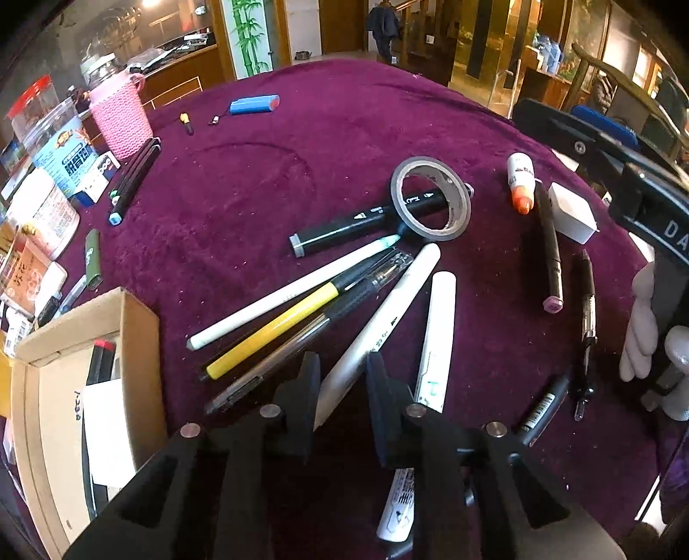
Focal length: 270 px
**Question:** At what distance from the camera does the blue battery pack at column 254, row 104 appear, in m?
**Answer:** 0.285 m.

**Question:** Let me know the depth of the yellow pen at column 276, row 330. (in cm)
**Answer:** 13.5 cm.

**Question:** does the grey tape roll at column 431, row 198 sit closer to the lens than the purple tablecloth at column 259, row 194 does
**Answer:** Yes.

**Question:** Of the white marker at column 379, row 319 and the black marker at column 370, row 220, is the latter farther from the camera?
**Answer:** Yes.

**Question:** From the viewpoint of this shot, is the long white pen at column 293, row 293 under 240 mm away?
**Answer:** Yes.

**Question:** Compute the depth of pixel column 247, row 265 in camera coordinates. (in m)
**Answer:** 0.164 m.

